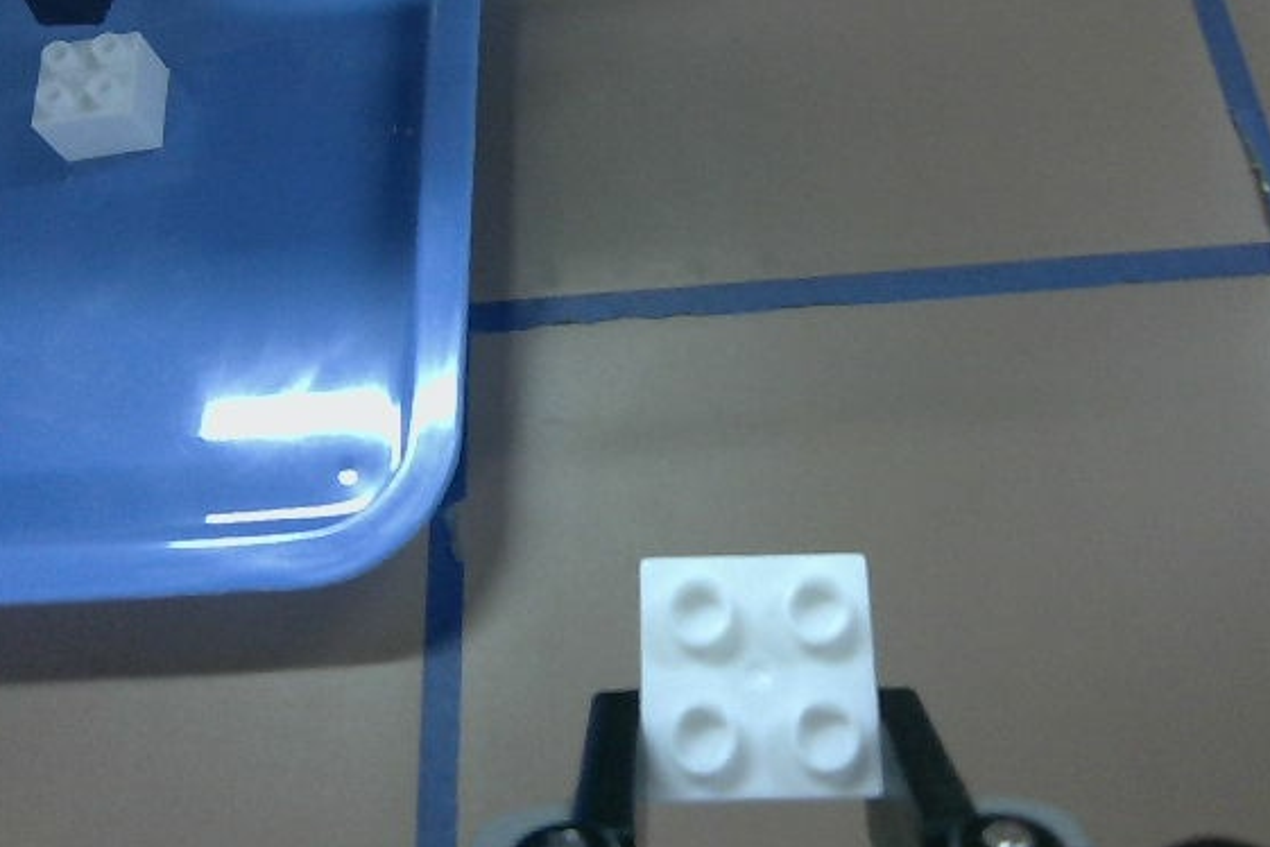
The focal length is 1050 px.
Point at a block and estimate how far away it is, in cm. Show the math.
Pixel: (759, 689)
Endpoints: (758, 558), (762, 798)
Apparent size = √((762 − 758)² + (798 − 558)²) = 240 px
Physical size ≈ 3.1 cm
Distance from the camera = focal length × physical size ÷ apparent size = 1050 × 3.1 ÷ 240 = 13.6 cm
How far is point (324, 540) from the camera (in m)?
0.25
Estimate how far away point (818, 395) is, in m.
0.29
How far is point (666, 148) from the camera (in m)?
0.33
